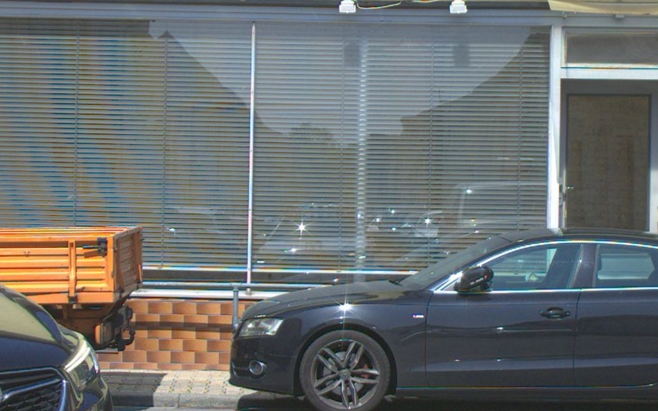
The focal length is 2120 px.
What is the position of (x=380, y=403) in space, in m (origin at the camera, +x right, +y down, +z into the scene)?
(0.37, 1.41, 15.22)

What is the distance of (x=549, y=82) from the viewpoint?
1834 cm

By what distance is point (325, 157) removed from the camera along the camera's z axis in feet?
72.8

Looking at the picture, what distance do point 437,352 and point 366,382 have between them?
554mm

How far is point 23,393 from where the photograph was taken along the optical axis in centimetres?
794

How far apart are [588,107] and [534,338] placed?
24.0ft

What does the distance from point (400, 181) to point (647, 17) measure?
251 centimetres

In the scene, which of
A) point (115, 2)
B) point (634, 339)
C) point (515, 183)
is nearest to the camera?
point (634, 339)

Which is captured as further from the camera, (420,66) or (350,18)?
(420,66)

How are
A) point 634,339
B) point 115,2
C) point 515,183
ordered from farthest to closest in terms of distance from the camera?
point 515,183
point 115,2
point 634,339

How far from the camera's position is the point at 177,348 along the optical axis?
18.1 metres

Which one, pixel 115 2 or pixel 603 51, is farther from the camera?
pixel 603 51

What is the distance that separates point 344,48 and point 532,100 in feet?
14.3

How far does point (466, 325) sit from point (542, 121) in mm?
7317

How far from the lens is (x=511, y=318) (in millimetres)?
15178

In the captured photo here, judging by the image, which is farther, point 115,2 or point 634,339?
point 115,2

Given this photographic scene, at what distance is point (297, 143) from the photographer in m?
22.2

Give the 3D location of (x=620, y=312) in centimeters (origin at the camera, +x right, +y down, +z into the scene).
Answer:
(208, 76, 1522)

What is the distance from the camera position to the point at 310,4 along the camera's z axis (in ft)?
59.5

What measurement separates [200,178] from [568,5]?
5.45 meters

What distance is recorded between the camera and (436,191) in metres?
22.2

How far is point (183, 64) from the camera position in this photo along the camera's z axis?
2225cm

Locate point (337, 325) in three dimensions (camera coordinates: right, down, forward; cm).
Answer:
(6, 86, 1521)
